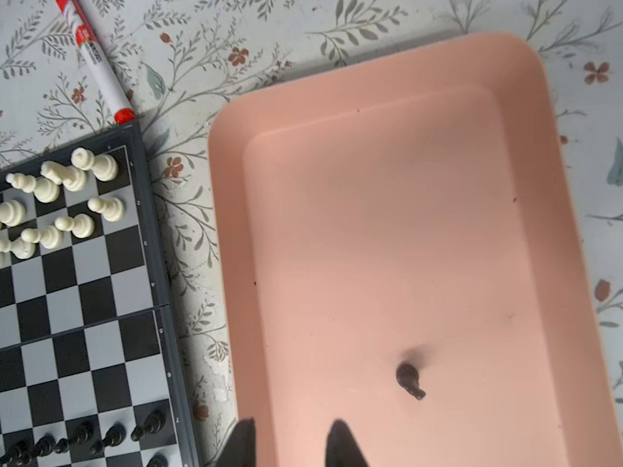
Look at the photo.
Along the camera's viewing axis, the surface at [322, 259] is 23.7 cm out.
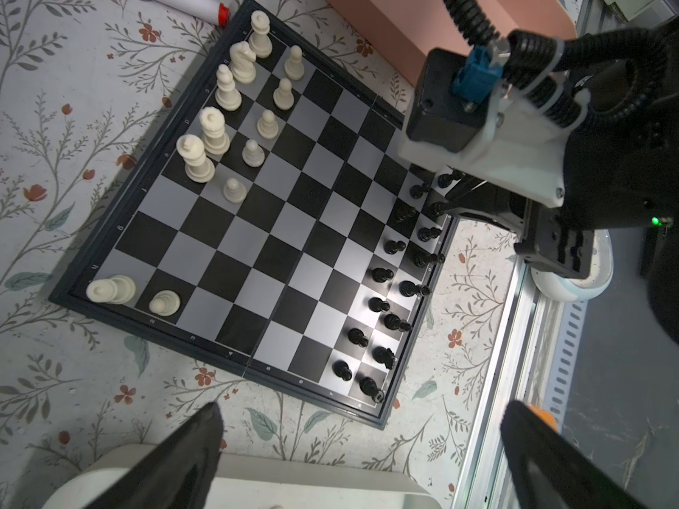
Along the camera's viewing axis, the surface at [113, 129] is 22.3 cm out.
